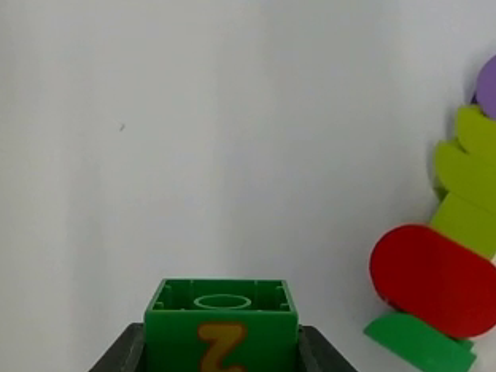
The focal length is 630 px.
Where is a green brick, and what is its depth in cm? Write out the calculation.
Position in the image: (196, 317)
Endpoints: (145, 341), (296, 341)
Apparent size = 296 - 145 = 151 px
True size ≈ 3.2 cm
Depth = focal length × true size / apparent size = 630 × 3.2 / 151 = 13.4 cm
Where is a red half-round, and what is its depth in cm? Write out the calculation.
Position in the image: (425, 274)
Endpoints: (418, 318), (458, 244)
Apparent size = √((458 - 418)² + (318 - 244)²) = 84 px
True size ≈ 3.8 cm
Depth = focal length × true size / apparent size = 630 × 3.8 / 84 = 28.5 cm
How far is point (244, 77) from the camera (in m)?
0.352
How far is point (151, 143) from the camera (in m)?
0.360
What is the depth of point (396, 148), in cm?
32.5
